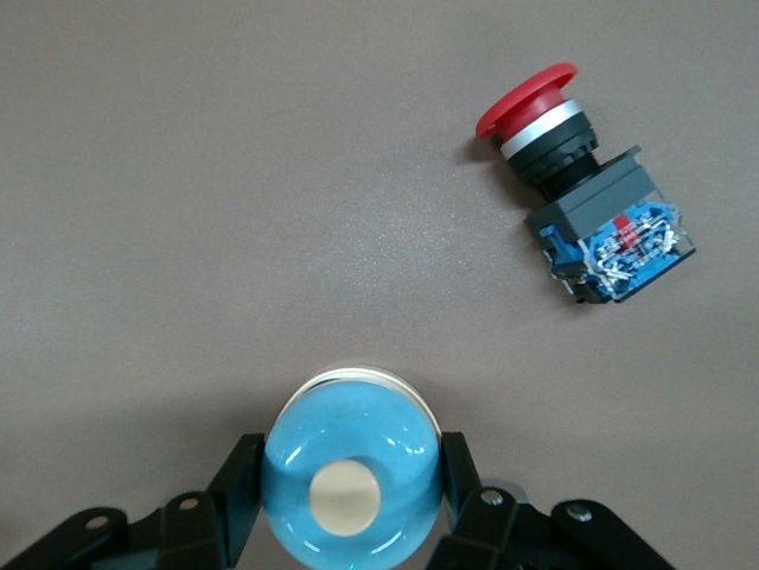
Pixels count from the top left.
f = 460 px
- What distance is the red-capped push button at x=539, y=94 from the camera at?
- roughly 14.6 cm
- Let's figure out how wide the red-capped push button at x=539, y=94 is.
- roughly 1.2 cm
